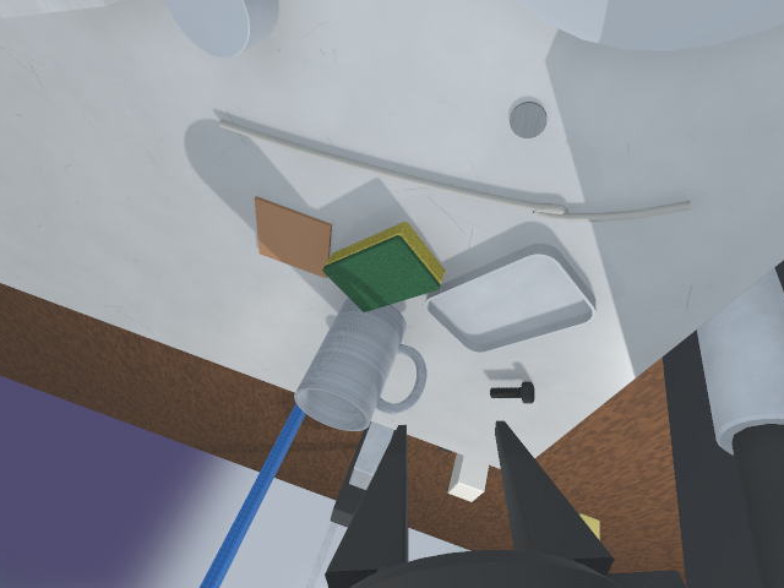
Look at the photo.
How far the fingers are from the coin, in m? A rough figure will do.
I'd put it at 0.21 metres.
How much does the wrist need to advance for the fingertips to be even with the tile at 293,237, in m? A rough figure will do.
Estimated 0.27 metres.
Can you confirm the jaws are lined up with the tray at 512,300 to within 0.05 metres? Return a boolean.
False
